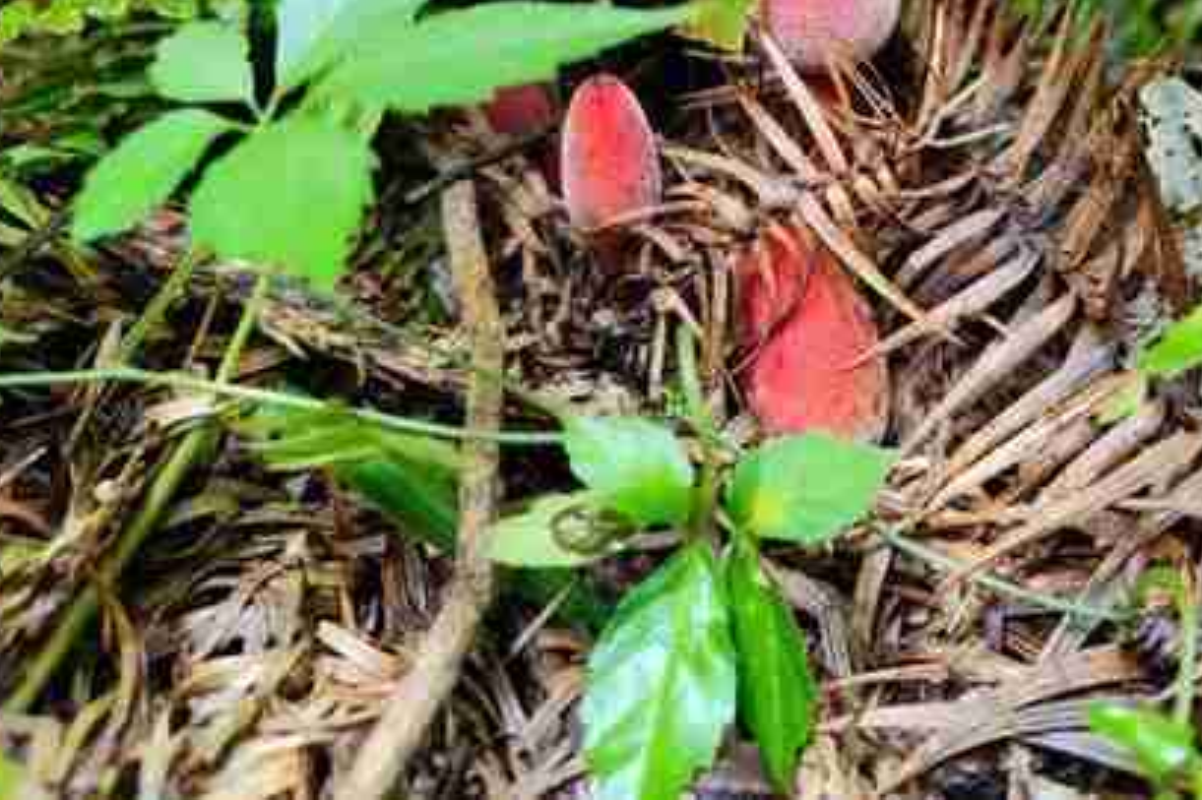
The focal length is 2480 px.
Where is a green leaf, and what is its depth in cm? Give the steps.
Position in the image: (485, 51)
Edge pixels: (326, 84), (686, 10)
Size in pixels = sqrt((686 - 326)^2 + (84 - 10)^2) = 368 px
True size ≈ 6.3 cm
Distance = focal length * true size / size in pixels = 2480 * 6.3 / 368 = 42.5 cm
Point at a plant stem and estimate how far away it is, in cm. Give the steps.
Position in the image: (143, 518)
Edge pixels: (31, 707), (267, 276)
Size in pixels = sqrt((267 - 31)^2 + (707 - 276)^2) = 491 px
True size ≈ 9.4 cm
Distance = focal length * true size / size in pixels = 2480 * 9.4 / 491 = 47.5 cm
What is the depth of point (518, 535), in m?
0.467
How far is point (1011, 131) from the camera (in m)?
0.542
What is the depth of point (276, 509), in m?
0.490
